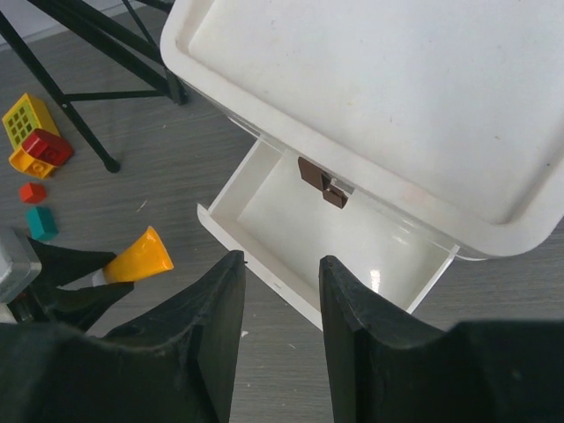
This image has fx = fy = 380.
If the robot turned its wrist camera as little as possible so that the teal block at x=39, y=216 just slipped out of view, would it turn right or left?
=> right
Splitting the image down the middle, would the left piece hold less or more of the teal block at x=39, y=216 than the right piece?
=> more
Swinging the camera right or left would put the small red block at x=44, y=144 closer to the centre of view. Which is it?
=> left
